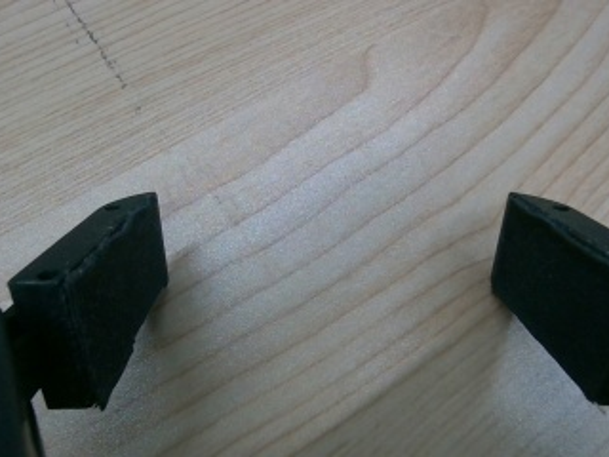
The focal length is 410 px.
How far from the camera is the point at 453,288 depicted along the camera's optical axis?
10.8 centimetres

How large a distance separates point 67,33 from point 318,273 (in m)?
0.117

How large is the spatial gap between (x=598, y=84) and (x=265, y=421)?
5.63 inches

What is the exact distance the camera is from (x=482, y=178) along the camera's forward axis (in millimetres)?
120

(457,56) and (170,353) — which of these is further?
(457,56)

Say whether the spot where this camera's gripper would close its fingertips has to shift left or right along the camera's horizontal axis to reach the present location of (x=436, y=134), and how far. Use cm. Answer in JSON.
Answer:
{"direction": "right", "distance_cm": 3.6}

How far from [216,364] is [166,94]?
0.273 ft

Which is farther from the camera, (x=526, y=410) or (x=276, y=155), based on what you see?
(x=276, y=155)

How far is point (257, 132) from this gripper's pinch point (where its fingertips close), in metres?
0.034

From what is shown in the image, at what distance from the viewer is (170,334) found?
4.04 inches

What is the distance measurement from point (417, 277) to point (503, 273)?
0.021 meters

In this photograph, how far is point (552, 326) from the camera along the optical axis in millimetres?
80

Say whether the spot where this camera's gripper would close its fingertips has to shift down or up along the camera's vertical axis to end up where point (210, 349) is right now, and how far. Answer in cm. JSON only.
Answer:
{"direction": "down", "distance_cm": 3.4}

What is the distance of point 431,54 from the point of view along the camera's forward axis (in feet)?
0.444

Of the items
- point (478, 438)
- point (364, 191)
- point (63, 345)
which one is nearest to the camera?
point (63, 345)

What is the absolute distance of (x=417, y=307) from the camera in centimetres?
10.6

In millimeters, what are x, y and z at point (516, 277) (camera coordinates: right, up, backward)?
(46, -11, -89)

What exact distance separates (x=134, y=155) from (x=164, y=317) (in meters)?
0.049

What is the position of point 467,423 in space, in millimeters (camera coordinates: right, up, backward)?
(38, -46, -96)

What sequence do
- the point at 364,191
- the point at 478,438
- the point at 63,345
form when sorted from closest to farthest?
the point at 63,345 < the point at 478,438 < the point at 364,191

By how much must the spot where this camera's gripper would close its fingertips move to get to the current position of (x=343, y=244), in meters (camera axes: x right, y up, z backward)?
(0.006, -0.009, -0.004)

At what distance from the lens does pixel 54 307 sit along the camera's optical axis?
6.1 centimetres

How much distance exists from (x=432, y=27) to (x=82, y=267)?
0.429 ft

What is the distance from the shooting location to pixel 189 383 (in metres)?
0.098

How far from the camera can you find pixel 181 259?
0.359ft

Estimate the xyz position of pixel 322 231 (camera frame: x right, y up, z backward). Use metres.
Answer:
(0.005, -0.001, -0.113)
